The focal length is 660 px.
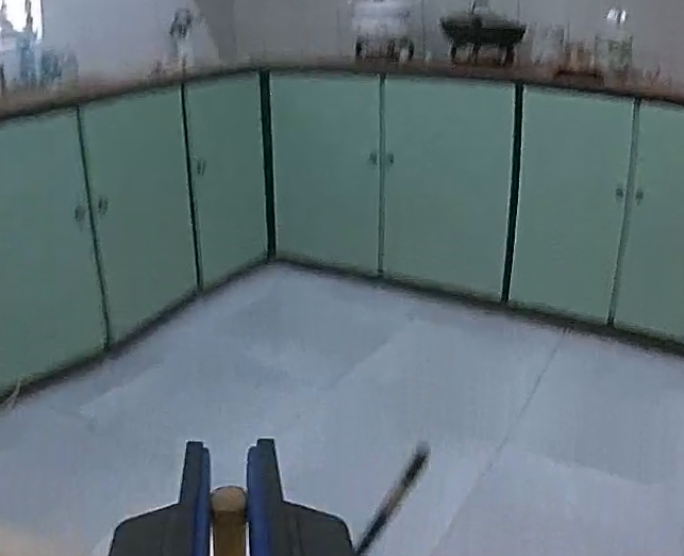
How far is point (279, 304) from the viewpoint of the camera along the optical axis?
2.245 metres

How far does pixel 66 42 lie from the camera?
6.976 ft

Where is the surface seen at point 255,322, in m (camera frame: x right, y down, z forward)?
(-0.280, 0.144, 2.120)

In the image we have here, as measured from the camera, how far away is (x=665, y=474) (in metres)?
1.366

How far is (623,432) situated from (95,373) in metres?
1.464

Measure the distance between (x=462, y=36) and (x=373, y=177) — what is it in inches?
23.06

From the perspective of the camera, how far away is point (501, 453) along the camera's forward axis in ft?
4.823

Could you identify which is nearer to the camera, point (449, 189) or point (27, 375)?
point (27, 375)

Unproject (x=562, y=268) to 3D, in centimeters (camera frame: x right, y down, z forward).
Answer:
(71.1, -3.1, 201.9)

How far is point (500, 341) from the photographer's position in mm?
1989

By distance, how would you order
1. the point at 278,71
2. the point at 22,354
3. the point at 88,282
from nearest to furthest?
1. the point at 22,354
2. the point at 88,282
3. the point at 278,71

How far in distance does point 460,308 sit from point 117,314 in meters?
1.129

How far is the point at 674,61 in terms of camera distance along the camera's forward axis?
2.073 metres

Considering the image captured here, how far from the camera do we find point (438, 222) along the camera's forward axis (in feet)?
7.186

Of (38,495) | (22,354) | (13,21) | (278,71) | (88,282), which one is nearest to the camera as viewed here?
(38,495)

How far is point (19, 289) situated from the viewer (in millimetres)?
1542

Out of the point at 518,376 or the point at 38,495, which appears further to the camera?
the point at 518,376

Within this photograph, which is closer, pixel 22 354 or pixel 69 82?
pixel 22 354

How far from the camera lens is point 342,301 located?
227.2cm

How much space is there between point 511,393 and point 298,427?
0.588 m

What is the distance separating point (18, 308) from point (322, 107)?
1.248 m

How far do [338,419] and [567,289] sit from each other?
906mm

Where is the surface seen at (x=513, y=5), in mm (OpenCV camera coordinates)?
(688, -1030, 2305)
